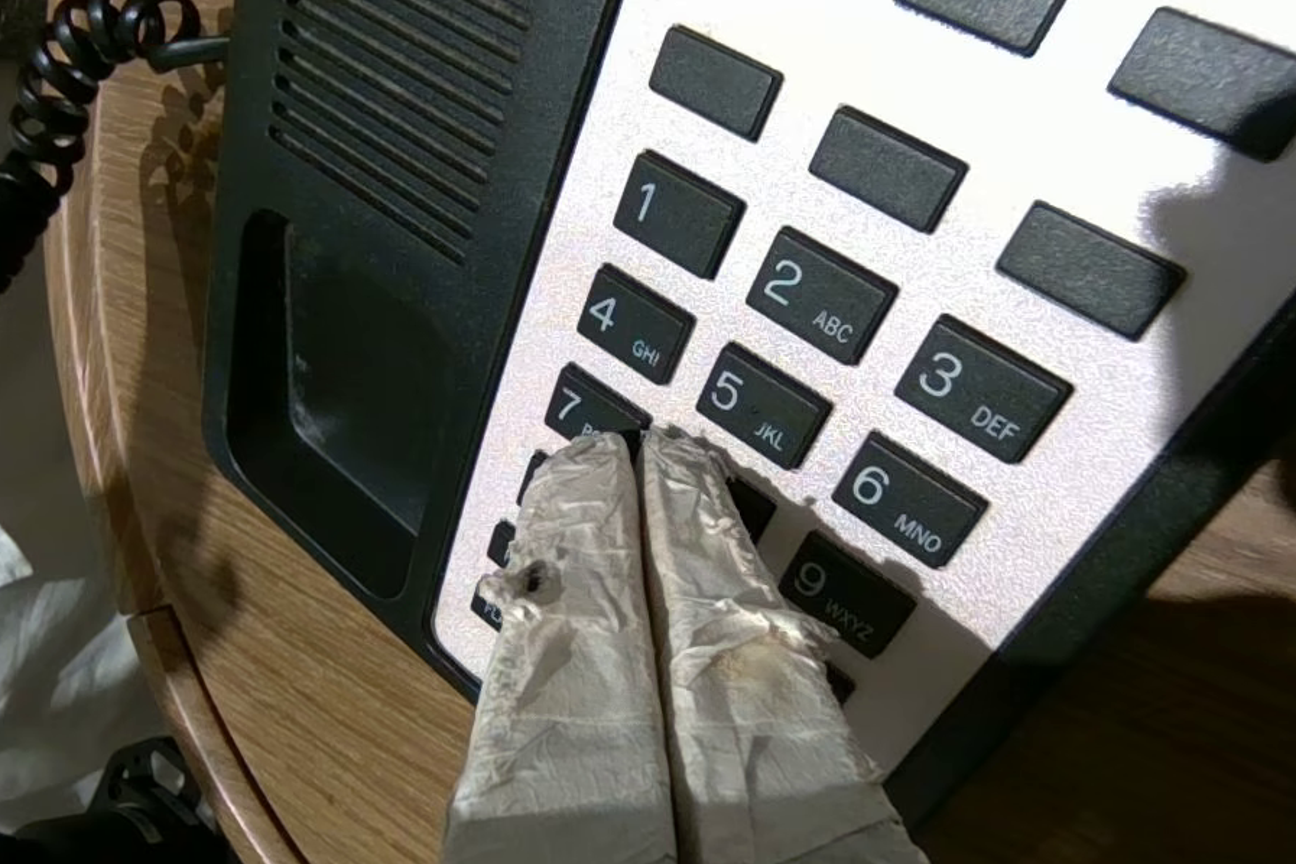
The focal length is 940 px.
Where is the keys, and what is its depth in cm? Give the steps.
Position in the image: (821, 294)
Edges: (762, 264), (875, 328)
Size in pixels = √((875 - 762)² + (328 - 264)²) = 130 px
Real size ≈ 1.5 cm
Distance = focal length · real size / size in pixels = 940 · 1.5 / 130 = 10.8 cm
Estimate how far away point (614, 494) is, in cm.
10.8
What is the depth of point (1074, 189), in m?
0.087
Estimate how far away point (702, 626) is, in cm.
9.0
